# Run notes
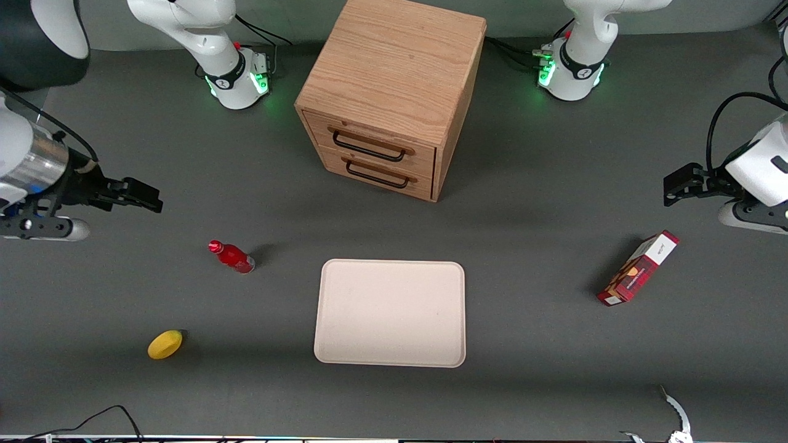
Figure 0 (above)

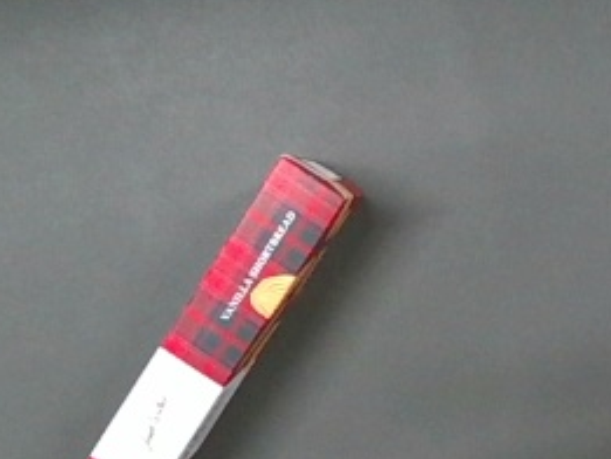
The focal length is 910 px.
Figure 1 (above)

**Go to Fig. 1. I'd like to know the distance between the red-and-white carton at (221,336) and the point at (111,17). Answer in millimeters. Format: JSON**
{"value_mm": 208}

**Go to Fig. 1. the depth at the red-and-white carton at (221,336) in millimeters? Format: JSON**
{"value_mm": 463}

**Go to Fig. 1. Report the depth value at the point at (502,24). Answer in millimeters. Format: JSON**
{"value_mm": 525}

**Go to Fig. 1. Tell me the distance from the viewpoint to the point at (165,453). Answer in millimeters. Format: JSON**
{"value_mm": 476}

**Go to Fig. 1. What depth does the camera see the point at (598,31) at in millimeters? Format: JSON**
{"value_mm": 518}

